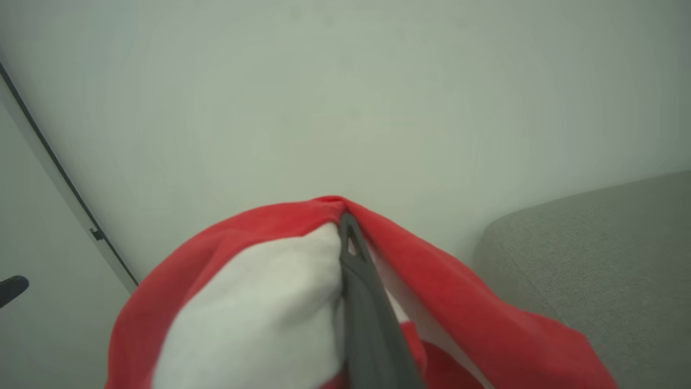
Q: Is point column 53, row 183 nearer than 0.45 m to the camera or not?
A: no
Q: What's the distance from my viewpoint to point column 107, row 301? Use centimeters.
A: 65.6 cm
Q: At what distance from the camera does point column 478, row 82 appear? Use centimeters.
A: 44.7 cm
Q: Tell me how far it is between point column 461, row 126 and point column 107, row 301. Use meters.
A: 0.934 m
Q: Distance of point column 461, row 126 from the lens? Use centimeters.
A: 48.1 cm
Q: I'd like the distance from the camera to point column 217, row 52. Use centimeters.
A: 47.7 cm
